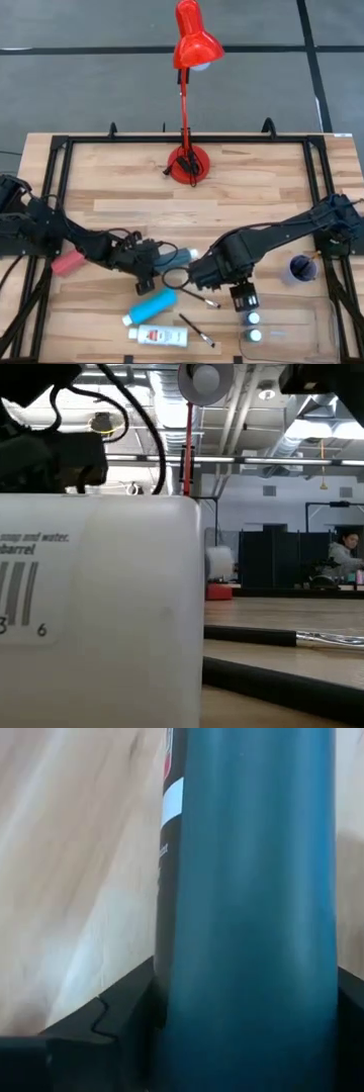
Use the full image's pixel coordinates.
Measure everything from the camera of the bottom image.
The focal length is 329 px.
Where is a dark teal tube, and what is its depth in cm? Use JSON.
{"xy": [251, 900], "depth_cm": 7.0}
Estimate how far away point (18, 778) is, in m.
0.133
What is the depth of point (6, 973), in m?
0.116
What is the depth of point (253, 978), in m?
0.067
